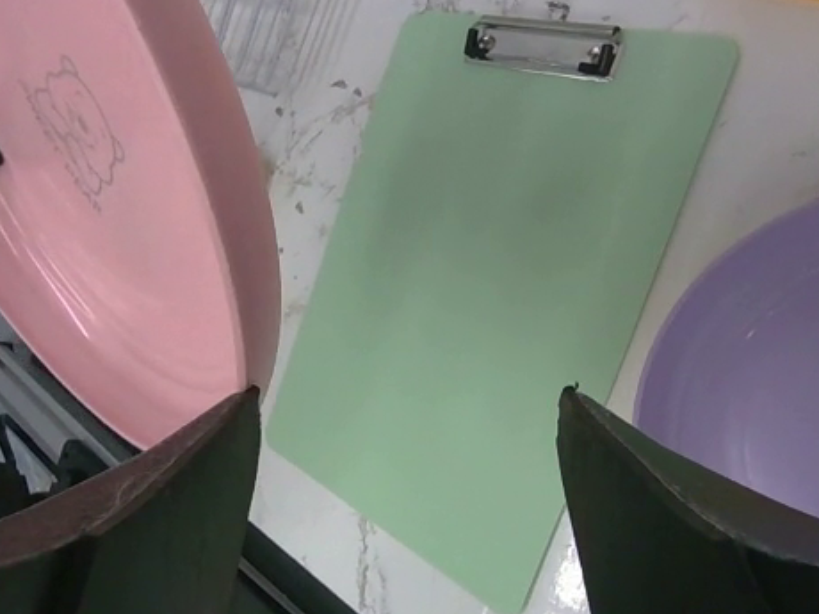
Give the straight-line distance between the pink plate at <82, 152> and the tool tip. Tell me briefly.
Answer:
The gap is 127 mm.
